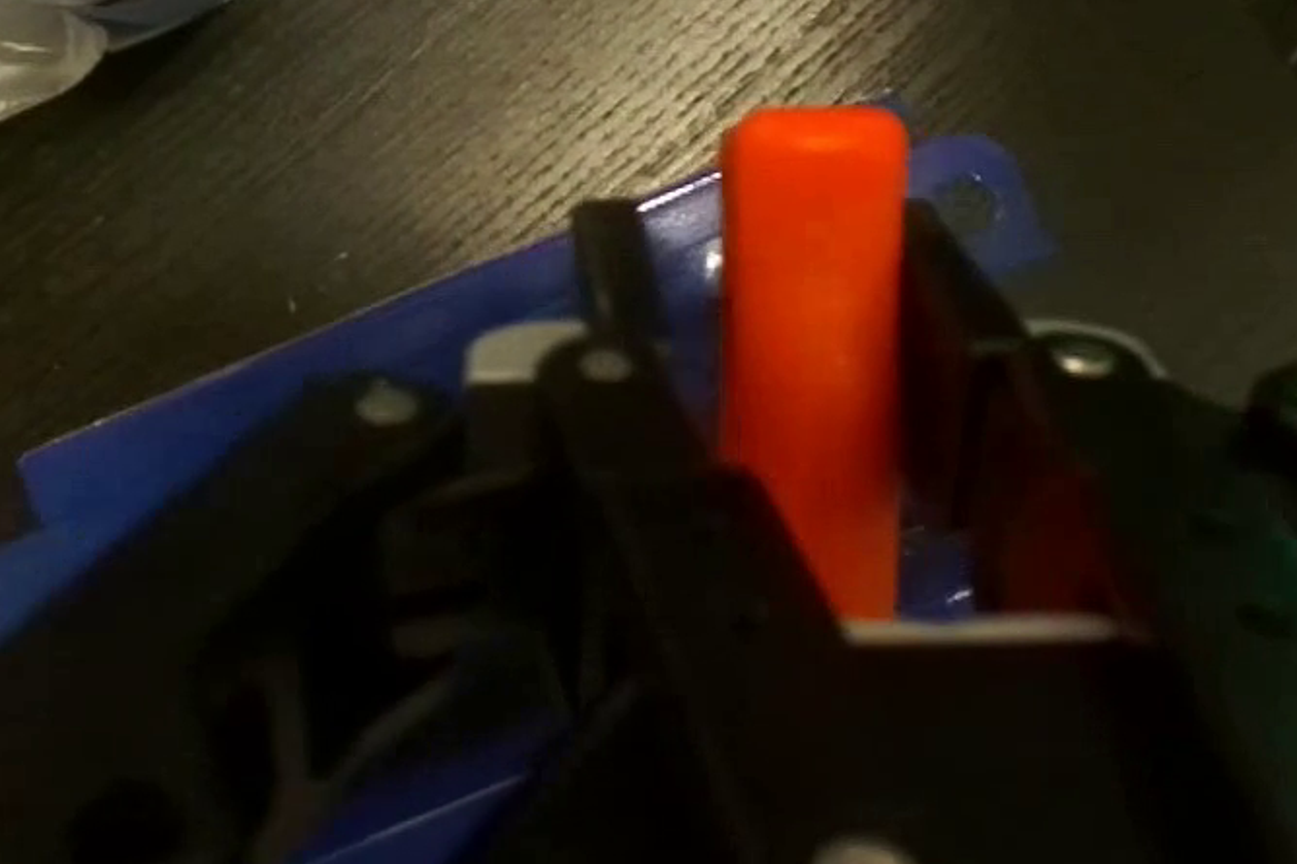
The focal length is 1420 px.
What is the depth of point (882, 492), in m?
0.156
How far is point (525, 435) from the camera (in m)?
0.127
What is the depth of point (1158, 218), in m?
0.322
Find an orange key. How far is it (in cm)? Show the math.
Pixel: (818, 160)
Endpoints: (722, 359), (897, 363)
Apparent span = √((897 − 722)² + (363 − 359)²) = 175 px
Real span ≈ 1.9 cm
Distance from the camera = focal length × real span / apparent span = 1420 × 1.9 / 175 = 15.4 cm
